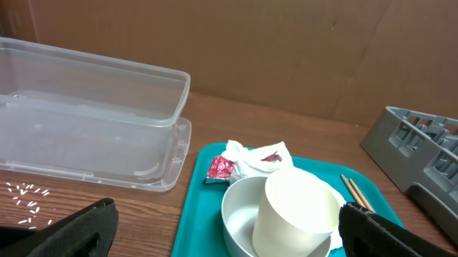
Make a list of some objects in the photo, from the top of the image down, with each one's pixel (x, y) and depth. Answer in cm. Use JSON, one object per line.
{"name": "clear plastic container", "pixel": [66, 113], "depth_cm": 25.0}
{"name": "gray plastic basket", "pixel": [418, 151], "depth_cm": 40.8}
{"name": "crumpled white napkin", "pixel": [247, 163], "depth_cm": 34.1}
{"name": "red snack wrapper", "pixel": [220, 169], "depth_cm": 32.6}
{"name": "white bowl", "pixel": [240, 202], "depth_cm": 28.9}
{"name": "white cup", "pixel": [298, 212], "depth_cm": 20.3}
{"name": "teal tray", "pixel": [200, 233], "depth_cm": 26.6}

